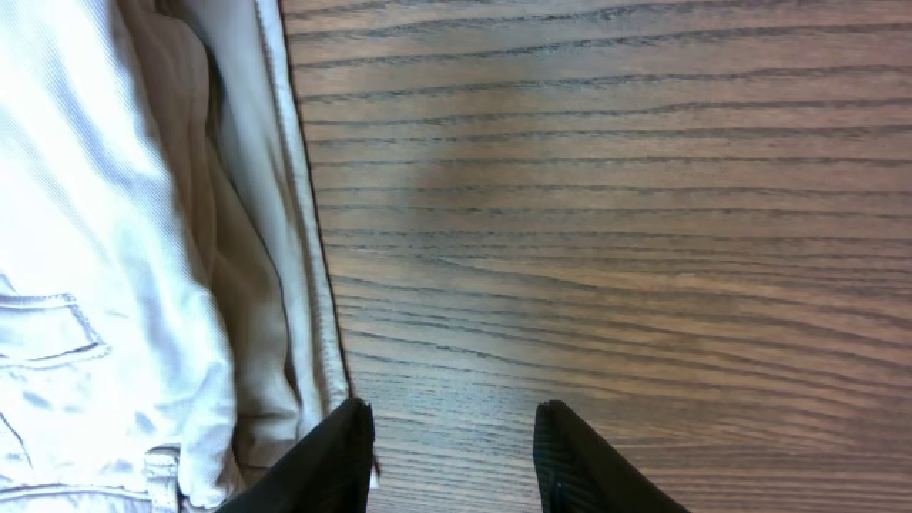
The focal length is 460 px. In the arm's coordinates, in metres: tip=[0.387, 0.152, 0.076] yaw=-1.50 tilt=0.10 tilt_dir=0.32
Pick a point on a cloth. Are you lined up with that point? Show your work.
Cloth: pixel (173, 372)
Spot straight below the gripper: (458, 275)
Offset right in the image ≈ -0.103 m
Offset up in the image ≈ -0.032 m
Image right, in the arm's axes = (cos(yaw), sin(yaw)) = (cos(-1.50), sin(-1.50)) = (0.071, -0.997)
Image up, in the arm's axes = (-sin(yaw), cos(yaw)) = (0.997, 0.071)
Move = offset right × image right + offset up × image up = -0.103 × (0.071, -0.997) + (-0.032) × (0.997, 0.071) = (-0.039, 0.100) m
Goal = tip + move = (0.387, 0.152) + (-0.039, 0.100) = (0.348, 0.252) m
Length of the move = √((-0.039)² + 0.100²) = 0.107 m
Lined up (within 0.02 m)? 0.107 ≥ 0.02, so no
